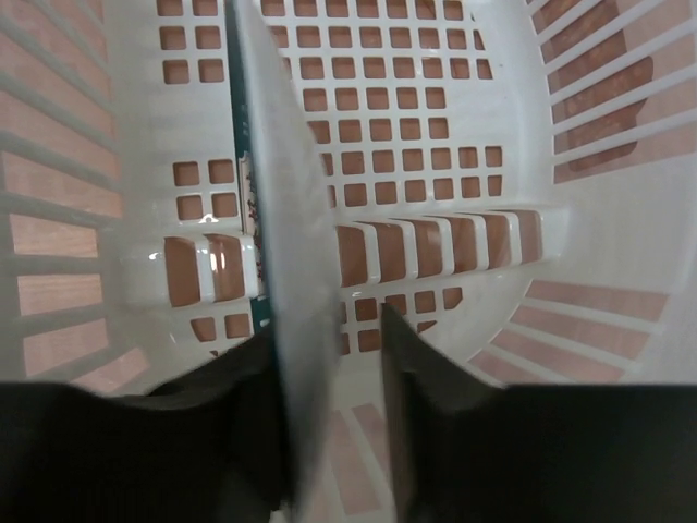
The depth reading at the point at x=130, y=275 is 9 inches.
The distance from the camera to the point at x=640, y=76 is 9 inches.
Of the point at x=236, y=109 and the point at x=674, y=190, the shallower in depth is the point at x=674, y=190.
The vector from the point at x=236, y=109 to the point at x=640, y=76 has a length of 9 inches.
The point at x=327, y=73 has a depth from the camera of 11 inches.
